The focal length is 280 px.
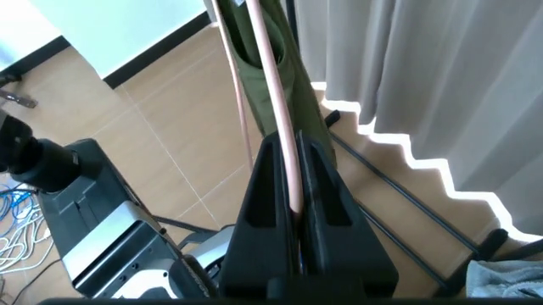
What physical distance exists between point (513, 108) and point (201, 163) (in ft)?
3.676

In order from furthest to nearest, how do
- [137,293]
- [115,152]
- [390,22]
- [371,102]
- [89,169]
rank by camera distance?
[115,152] → [371,102] → [390,22] → [89,169] → [137,293]

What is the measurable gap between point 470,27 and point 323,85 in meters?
0.681

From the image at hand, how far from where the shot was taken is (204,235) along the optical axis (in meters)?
1.093

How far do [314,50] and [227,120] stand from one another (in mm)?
538

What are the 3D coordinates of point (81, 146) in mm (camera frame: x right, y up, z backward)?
(-372, 11, -545)

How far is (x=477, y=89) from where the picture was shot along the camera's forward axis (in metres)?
0.681

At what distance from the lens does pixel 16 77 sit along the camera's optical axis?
195.5cm

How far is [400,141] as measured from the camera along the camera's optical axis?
111.7cm

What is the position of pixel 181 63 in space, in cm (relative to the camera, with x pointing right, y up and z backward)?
(-51.8, 52.8, -164.2)

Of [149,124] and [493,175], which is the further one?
[149,124]

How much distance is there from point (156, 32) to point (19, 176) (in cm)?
152.3

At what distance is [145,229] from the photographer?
0.456 metres

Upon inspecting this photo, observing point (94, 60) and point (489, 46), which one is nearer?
point (489, 46)

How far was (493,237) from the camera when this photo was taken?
892mm

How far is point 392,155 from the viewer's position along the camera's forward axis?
3.693 feet

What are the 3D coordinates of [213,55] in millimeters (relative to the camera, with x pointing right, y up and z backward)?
(-321, 562, -1597)

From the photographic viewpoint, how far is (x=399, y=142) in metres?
1.122

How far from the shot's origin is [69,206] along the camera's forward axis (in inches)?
19.27

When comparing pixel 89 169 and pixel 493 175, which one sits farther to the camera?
pixel 493 175

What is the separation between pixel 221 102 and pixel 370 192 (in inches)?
33.34

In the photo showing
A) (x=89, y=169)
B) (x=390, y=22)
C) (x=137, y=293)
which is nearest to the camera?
(x=137, y=293)

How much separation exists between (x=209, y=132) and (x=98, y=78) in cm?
99.4
